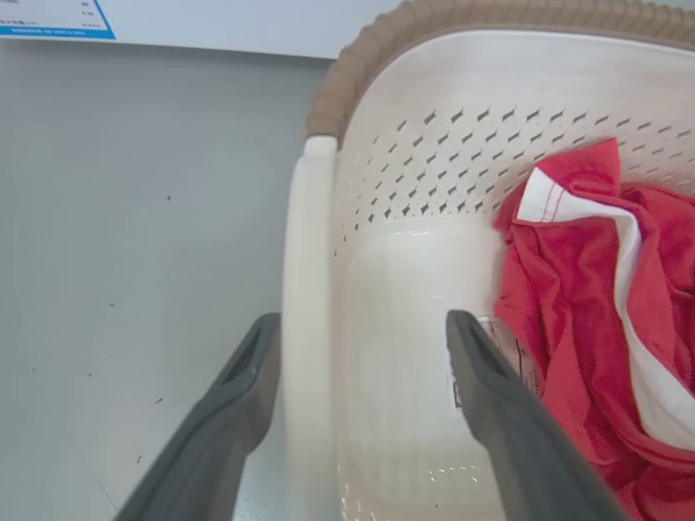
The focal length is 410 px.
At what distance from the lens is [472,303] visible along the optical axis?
26.0 centimetres

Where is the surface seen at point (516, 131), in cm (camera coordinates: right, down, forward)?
(8.2, -6.3, 20.1)

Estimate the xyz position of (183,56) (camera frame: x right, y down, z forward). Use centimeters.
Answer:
(-10.6, -13.3, 28.4)

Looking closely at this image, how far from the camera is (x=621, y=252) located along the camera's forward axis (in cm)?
20.1

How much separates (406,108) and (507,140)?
0.209 feet

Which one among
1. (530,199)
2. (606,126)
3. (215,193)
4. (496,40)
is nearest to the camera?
(496,40)

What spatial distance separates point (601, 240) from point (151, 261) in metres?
0.26

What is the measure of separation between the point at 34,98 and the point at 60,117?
2.1cm

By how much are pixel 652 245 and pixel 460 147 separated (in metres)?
0.11

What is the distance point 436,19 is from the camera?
0.14 m

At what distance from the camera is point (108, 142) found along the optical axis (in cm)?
26.8

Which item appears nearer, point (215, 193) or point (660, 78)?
point (660, 78)

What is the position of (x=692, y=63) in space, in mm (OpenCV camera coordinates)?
(139, -80, 161)

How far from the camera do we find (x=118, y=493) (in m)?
0.22

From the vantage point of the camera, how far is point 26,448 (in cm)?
22.4

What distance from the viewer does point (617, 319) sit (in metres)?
0.20

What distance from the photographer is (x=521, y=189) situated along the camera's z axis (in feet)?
0.77

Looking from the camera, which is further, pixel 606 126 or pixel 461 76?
pixel 606 126

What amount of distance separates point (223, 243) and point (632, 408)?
24.5 cm

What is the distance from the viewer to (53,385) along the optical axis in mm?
233

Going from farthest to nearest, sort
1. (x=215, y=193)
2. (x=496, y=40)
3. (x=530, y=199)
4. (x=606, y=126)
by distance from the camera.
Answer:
(x=215, y=193) → (x=530, y=199) → (x=606, y=126) → (x=496, y=40)

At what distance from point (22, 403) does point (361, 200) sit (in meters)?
0.22

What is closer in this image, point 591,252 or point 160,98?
point 591,252
